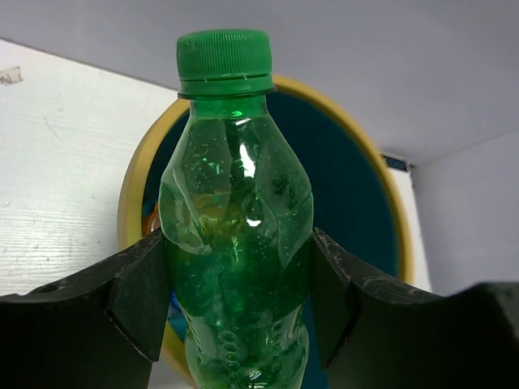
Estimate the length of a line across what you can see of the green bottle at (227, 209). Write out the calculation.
True size ≈ 6.1 cm
Edges: (158, 209), (313, 209)
Apparent size = 313 - 158 = 155 px
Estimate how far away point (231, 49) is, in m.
0.100
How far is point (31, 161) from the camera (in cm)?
39.6
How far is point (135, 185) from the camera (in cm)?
18.0
